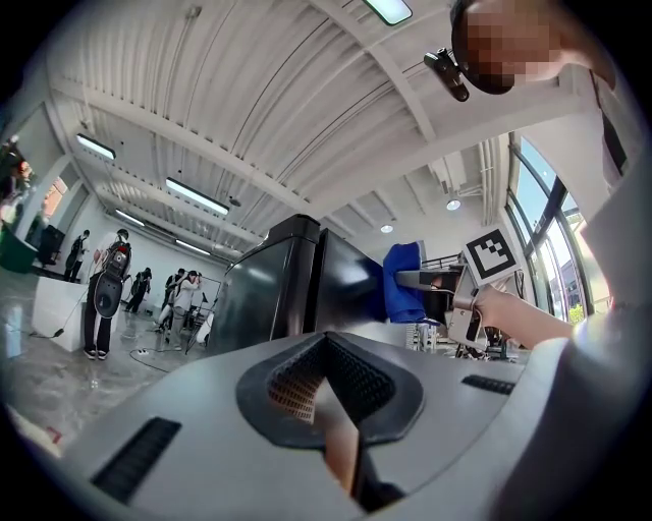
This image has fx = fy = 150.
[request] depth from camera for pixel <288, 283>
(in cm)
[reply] 14.3
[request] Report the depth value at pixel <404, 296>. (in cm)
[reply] 24.1
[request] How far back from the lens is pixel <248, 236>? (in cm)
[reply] 367.7
